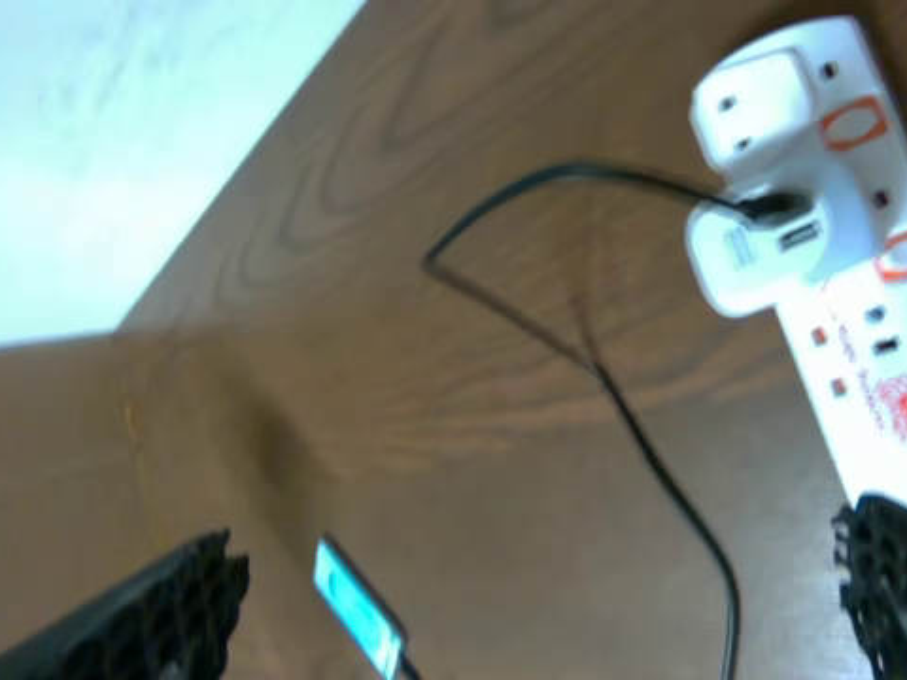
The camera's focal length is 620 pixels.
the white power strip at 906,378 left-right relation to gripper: Right.
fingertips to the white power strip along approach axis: 13.6 cm.
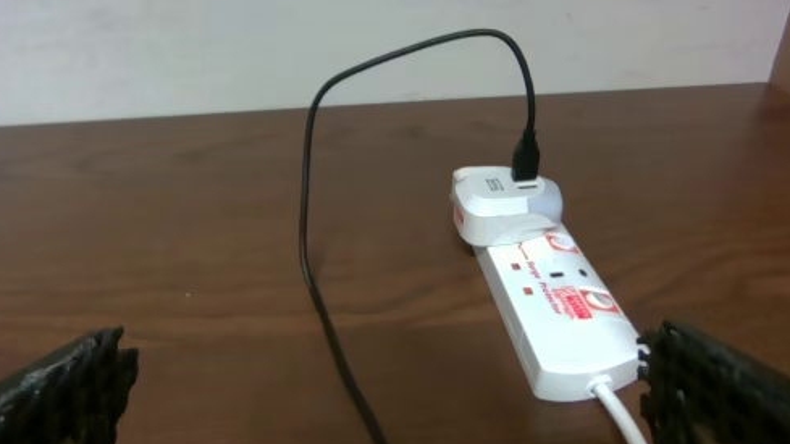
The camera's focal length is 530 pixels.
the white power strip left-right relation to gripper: Right.
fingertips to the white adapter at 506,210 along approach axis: 22.6 cm.
